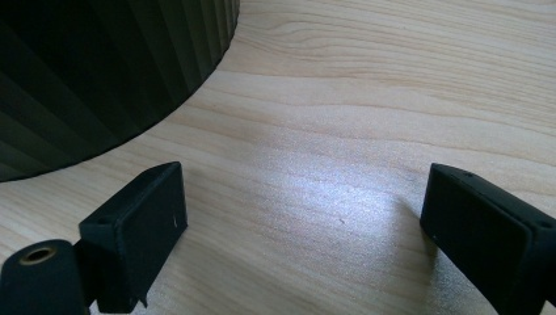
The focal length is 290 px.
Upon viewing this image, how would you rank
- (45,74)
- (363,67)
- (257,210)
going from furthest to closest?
(363,67), (257,210), (45,74)

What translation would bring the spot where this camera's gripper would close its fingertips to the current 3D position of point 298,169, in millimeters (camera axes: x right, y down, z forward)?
(-1, -2, -3)

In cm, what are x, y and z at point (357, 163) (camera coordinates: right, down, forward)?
(3.1, 0.2, 11.0)

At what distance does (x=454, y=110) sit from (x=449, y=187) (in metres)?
0.062

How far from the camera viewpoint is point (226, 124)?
11.9cm

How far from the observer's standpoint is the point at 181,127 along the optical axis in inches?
4.64

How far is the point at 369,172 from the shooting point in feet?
0.356

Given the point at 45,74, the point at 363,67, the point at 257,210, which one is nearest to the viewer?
the point at 45,74

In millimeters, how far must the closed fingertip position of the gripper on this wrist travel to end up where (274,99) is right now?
36

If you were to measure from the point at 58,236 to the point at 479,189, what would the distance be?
13.0 centimetres

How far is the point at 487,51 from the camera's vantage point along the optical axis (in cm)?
13.9

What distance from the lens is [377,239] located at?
0.097 metres

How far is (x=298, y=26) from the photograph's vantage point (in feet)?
0.481

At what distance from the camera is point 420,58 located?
0.447ft

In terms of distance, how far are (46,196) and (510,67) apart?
0.675 ft

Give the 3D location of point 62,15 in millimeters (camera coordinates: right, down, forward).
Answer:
(-52, -34, 68)

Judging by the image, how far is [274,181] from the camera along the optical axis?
0.350 feet

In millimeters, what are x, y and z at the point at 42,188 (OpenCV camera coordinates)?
(-88, 12, 105)

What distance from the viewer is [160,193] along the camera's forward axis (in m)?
0.072

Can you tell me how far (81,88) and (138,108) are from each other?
0.022 meters

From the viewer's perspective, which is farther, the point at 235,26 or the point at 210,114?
the point at 235,26

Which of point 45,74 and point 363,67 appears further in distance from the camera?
point 363,67

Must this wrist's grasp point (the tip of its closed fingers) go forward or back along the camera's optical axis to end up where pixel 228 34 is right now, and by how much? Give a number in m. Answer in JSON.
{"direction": "forward", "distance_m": 0.023}

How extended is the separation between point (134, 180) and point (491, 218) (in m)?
0.086

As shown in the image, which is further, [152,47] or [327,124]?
[327,124]

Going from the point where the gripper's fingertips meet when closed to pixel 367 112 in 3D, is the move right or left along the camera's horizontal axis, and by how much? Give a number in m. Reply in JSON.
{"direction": "right", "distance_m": 0.030}

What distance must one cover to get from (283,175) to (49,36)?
7.9 centimetres
